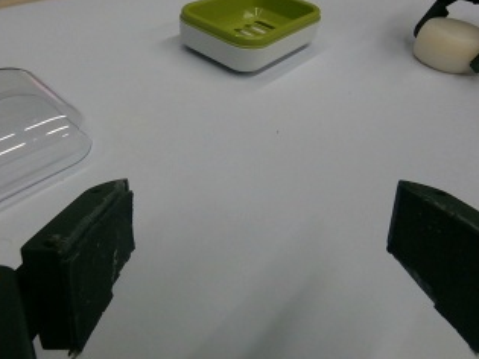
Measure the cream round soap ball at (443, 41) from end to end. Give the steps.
True size ≈ 6.0 cm
Edge pixels: (420, 29), (474, 57)
Size in the image = √((474 − 420)² + (57 − 29)²) = 61 px
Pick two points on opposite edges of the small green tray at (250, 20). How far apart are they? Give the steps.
True size ≈ 12.8 cm
Edge pixels: (184, 21), (315, 21)
Size in the image = 315 − 184 = 131 px
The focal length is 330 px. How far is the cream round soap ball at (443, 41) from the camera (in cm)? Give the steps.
Depth = focal length × true size ÷ size in the image = 330 × 6.0 ÷ 61 = 32.5 cm
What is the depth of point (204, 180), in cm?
21.5
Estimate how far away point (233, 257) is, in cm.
17.9
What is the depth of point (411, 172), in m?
0.240
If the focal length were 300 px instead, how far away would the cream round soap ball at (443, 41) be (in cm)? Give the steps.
Depth = focal length × true size ÷ size in the image = 300 × 6.0 ÷ 61 = 29.5 cm
